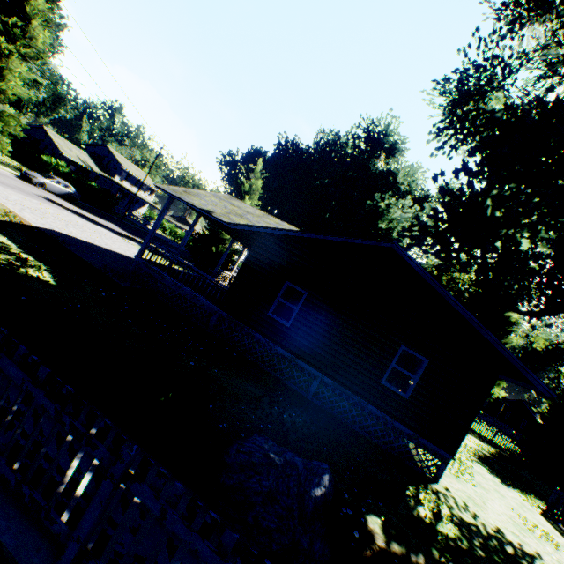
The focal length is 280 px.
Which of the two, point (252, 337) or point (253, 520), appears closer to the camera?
point (253, 520)

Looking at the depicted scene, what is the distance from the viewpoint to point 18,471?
2.91 m

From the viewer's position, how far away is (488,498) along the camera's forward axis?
11.1 metres

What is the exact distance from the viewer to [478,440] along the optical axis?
24.0 metres

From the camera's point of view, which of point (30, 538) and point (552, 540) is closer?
point (30, 538)

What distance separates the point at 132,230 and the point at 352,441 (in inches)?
1423

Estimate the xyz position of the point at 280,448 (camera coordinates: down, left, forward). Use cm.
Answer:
(361, 3, 612)

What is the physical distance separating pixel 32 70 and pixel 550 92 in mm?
49731

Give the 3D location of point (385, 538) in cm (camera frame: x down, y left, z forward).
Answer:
(504, -204, 555)

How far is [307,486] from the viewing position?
5.65 m

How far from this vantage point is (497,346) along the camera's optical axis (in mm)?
9242

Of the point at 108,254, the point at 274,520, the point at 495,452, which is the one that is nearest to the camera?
the point at 274,520

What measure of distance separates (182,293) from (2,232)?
6642 mm

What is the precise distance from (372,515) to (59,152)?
5798 cm

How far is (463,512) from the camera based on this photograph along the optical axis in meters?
8.58

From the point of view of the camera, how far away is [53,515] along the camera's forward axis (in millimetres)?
2719

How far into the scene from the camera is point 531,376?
8.93 meters

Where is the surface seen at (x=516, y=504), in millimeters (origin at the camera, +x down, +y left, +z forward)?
(9734, -10274, 12336)

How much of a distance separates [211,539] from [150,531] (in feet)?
10.0

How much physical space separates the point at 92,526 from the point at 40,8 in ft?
130

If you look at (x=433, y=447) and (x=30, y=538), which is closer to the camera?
(x=30, y=538)

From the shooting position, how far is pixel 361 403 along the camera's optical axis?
33.8 ft

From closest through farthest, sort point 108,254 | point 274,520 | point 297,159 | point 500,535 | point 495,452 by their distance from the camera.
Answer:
point 274,520
point 500,535
point 108,254
point 495,452
point 297,159
